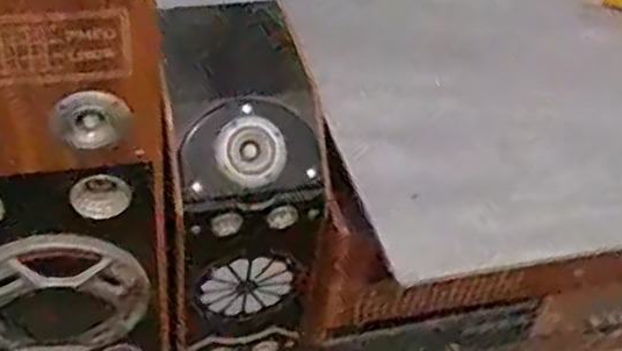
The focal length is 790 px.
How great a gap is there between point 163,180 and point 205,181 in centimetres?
6.5

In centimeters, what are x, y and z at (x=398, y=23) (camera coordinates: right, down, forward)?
(13.3, -23.6, 125.0)

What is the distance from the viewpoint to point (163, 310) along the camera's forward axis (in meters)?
1.220

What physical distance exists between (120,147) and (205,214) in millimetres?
177

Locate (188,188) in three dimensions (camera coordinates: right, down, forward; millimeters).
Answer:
(-168, 18, 1065)

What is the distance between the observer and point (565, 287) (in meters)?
1.437

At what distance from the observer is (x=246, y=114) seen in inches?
42.53

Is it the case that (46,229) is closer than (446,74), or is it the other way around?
(46,229)

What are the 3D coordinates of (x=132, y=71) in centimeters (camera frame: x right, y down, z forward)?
(-20.3, -11.8, 88.3)

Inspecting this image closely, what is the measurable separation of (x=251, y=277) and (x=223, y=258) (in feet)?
0.259

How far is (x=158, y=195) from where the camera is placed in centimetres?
104.1

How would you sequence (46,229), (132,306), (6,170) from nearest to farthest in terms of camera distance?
(6,170), (46,229), (132,306)

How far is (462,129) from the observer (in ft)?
3.861

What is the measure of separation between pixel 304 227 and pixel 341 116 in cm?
17.0

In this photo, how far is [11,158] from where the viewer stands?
3.015ft

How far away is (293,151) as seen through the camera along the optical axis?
110.2 cm

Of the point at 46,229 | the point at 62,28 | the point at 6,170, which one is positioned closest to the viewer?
the point at 62,28

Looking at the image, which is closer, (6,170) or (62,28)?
(62,28)

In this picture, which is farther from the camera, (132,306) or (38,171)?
(132,306)

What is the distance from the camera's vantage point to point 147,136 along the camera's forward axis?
96.7 cm

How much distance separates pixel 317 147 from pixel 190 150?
0.176 meters

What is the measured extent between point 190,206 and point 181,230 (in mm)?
45

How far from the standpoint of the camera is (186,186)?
1.065 metres
